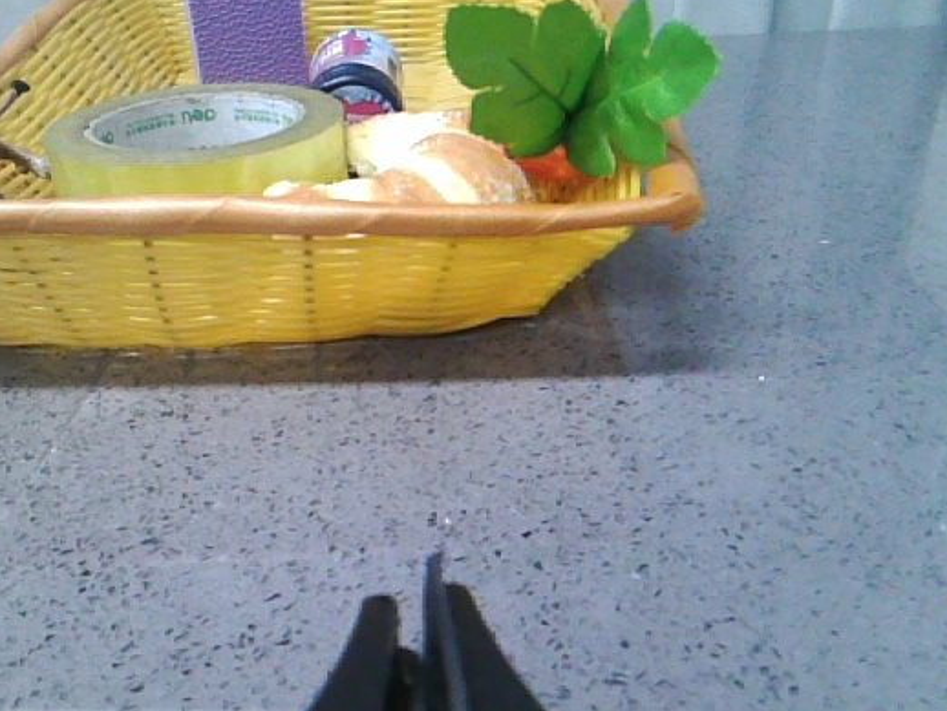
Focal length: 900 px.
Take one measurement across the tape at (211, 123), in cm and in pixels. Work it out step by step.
True size ≈ 10.7 cm
Edge pixels: (44, 142), (344, 136)
Size in the image = √((344 − 44)² + (142 − 136)²) = 300 px
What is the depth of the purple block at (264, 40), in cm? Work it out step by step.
True size ≈ 6.0 cm
Edge pixels: (194, 40), (304, 40)
Size in the image = 304 − 194 = 110 px
Depth = focal length × true size ÷ size in the image = 900 × 6.0 ÷ 110 = 49.1 cm
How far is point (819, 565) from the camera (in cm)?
20.9
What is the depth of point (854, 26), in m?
0.69
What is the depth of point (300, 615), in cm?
20.4
